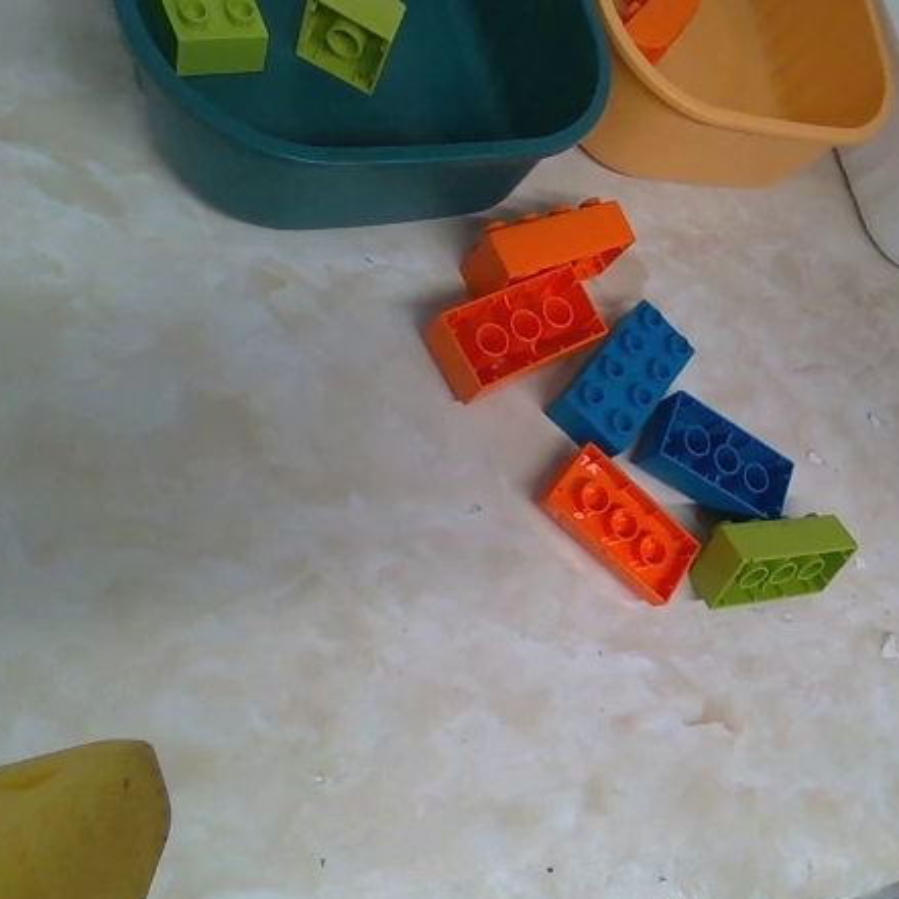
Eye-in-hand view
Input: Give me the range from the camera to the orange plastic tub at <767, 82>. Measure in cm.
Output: 42.4 cm.
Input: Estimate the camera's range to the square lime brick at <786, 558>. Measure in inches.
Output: I'd say 12.6 in.
